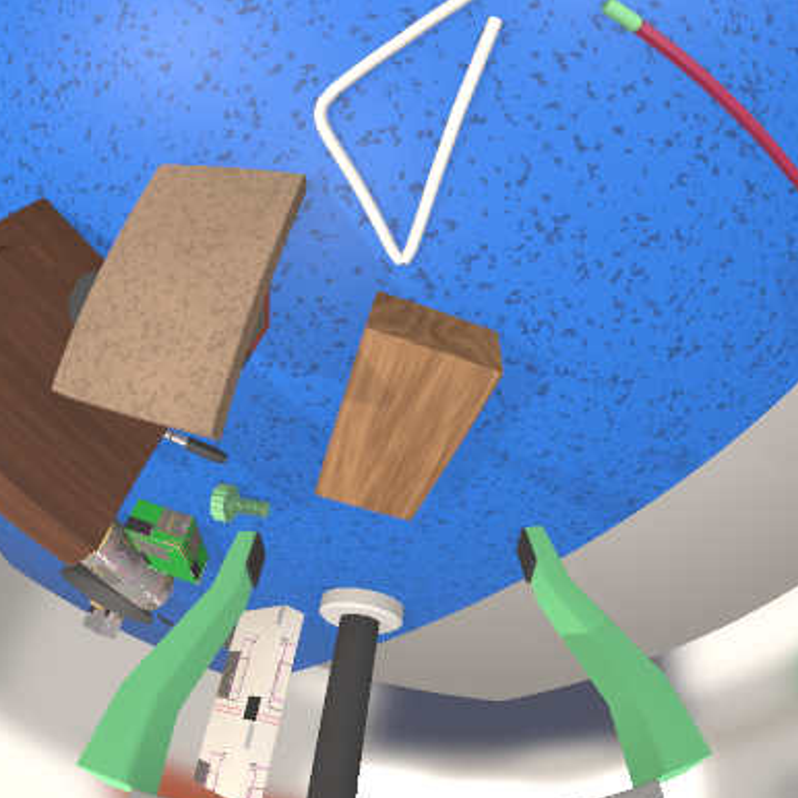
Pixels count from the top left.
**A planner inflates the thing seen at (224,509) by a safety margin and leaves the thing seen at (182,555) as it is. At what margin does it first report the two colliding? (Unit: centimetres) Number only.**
6.6

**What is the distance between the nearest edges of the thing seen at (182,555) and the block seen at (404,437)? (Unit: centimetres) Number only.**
17.9

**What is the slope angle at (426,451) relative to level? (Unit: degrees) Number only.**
0

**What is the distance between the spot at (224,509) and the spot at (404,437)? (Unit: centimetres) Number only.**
16.6

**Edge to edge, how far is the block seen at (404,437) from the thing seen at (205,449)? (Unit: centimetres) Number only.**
7.3

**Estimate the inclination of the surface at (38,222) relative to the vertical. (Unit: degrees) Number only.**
0

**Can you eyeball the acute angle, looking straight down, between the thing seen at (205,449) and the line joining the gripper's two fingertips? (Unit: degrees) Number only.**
24

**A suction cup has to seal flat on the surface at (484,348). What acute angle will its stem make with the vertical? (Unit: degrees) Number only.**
90

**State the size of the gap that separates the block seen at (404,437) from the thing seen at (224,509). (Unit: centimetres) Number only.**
7.1

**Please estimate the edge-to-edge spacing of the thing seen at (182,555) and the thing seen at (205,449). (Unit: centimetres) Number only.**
11.0

